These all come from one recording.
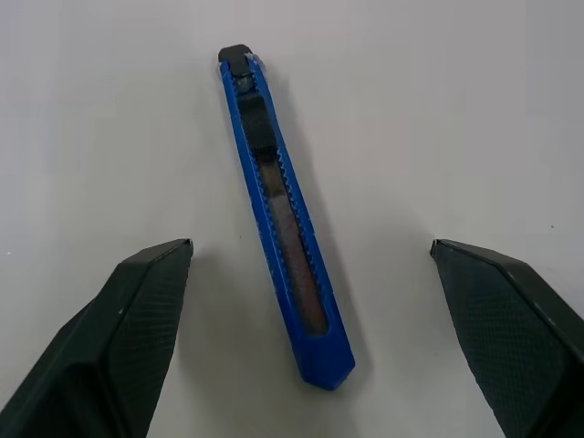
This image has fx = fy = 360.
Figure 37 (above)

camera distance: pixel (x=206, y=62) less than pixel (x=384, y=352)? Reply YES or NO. NO
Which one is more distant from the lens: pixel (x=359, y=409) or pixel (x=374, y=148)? pixel (x=374, y=148)
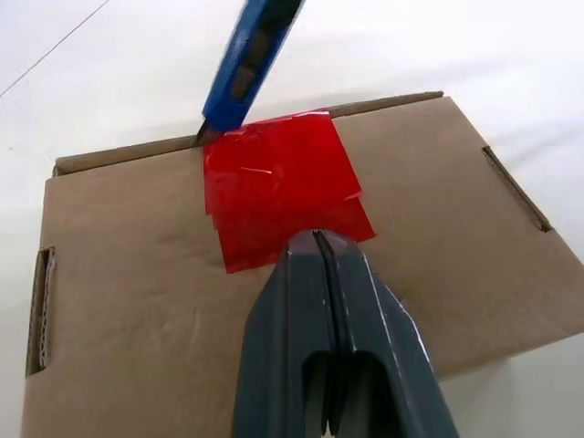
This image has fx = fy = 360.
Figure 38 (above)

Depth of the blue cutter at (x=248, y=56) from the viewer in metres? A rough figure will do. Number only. 0.11
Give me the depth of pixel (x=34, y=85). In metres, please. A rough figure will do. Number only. 0.25
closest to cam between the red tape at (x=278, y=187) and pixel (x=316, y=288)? pixel (x=316, y=288)
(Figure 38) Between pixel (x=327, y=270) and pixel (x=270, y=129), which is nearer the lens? pixel (x=327, y=270)
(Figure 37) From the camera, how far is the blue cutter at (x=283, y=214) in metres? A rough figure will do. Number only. 0.11
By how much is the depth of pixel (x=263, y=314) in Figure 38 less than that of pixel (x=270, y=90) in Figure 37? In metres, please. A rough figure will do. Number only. 0.07
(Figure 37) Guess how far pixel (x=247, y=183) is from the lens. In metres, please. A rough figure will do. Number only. 0.11
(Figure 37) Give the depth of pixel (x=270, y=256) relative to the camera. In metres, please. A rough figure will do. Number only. 0.10
